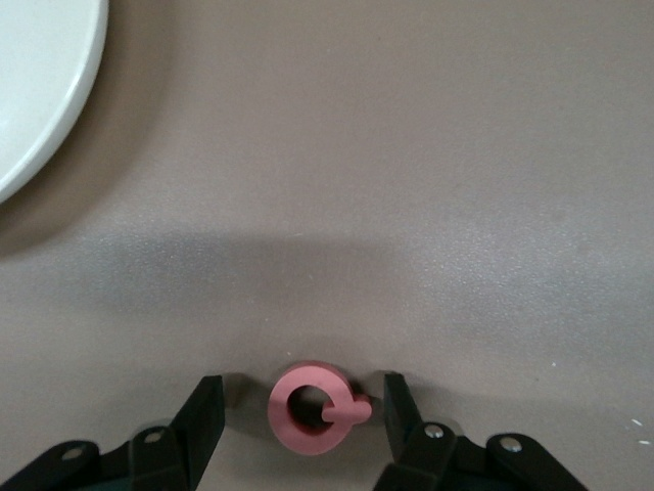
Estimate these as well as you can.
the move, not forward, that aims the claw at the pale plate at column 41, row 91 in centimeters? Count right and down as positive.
(-10.4, -12.2)
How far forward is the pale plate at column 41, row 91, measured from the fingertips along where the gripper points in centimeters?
0.8
